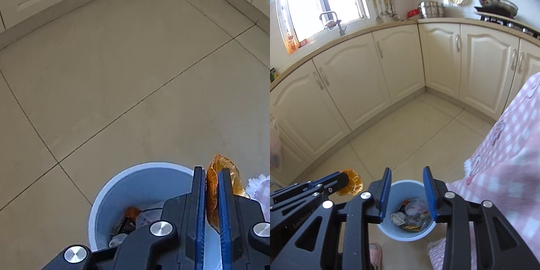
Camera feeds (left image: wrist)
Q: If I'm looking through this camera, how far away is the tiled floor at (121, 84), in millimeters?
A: Close to 864 millimeters.
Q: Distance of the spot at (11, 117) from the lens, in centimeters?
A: It's 78.8 centimeters away.
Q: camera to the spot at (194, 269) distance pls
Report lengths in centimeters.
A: Roughly 7.0 centimeters.
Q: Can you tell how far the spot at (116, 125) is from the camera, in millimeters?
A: 806 millimeters.
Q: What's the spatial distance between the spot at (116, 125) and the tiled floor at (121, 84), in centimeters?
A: About 14.1 centimeters.
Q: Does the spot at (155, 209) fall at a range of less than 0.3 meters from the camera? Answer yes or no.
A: No
